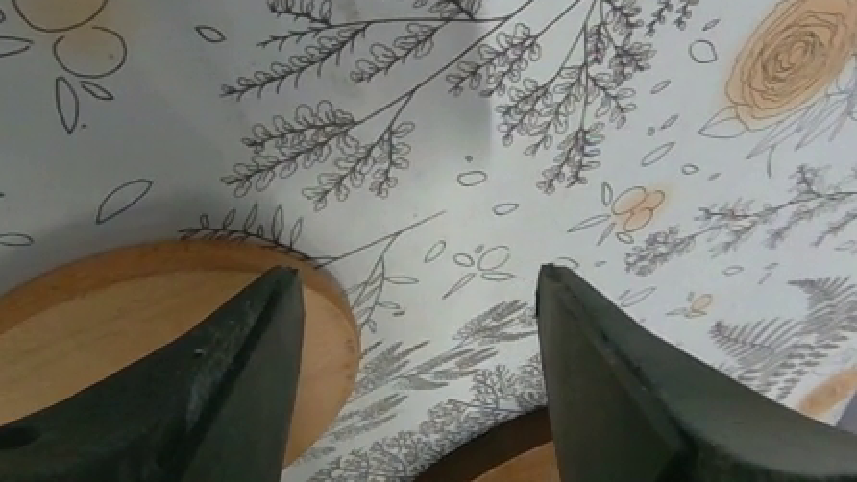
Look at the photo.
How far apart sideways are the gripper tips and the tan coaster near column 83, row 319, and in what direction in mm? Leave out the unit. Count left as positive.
+58
